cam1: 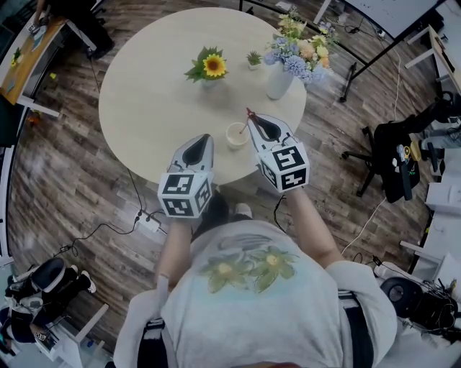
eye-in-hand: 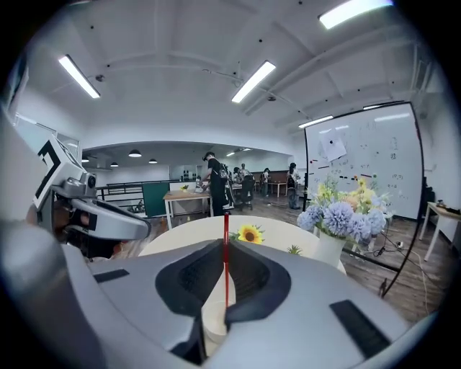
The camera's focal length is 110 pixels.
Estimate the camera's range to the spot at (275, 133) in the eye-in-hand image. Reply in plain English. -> Looks like 4.0 m.
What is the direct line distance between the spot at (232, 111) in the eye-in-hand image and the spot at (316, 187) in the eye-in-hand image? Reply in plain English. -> Estimated: 3.3 m.
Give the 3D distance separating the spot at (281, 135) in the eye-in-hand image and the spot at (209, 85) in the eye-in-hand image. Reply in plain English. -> The distance is about 3.4 m.
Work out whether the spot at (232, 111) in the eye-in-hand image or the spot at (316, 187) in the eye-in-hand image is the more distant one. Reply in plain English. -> The spot at (232, 111) in the eye-in-hand image, I'd say.
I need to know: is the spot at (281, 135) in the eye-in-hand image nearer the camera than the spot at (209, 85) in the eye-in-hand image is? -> No.
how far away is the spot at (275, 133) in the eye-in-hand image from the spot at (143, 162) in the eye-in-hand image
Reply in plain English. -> Around 5.5 m, point to point.
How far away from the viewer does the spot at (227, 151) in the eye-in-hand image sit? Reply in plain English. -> The depth is 5.0 m.
